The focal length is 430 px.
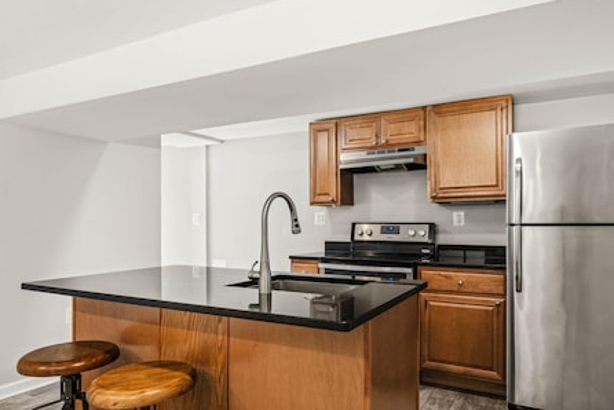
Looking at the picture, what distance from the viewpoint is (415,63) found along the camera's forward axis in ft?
6.46

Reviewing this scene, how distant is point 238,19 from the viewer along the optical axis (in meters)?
2.10

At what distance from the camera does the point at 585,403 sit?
7.73 ft

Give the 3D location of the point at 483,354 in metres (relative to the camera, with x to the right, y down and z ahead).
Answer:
(1.25, 1.06, 2.91)

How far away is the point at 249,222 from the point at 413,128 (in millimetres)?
2353

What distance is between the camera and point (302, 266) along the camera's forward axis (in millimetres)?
3839

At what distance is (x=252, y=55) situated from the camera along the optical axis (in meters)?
2.05

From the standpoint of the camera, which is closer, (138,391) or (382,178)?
(138,391)

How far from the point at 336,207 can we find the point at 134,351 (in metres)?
2.59

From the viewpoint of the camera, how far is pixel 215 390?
1.77 metres

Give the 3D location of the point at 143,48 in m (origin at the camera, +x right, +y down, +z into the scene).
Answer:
(-0.87, -0.83, 2.44)

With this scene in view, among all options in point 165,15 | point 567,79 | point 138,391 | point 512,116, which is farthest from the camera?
point 512,116

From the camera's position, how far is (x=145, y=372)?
1649mm

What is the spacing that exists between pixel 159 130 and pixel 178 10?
1.46 metres

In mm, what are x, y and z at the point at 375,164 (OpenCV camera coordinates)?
(592, -343, 3679)

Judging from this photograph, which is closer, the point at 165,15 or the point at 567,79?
the point at 165,15

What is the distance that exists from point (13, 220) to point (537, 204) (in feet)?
11.8

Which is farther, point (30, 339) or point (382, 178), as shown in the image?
point (382, 178)

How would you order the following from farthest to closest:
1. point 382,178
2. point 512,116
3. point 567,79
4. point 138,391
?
point 382,178, point 512,116, point 567,79, point 138,391

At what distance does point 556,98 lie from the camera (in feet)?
10.8

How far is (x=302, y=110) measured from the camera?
9.33ft

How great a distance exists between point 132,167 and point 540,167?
3.39 metres

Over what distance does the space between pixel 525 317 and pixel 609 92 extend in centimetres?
188
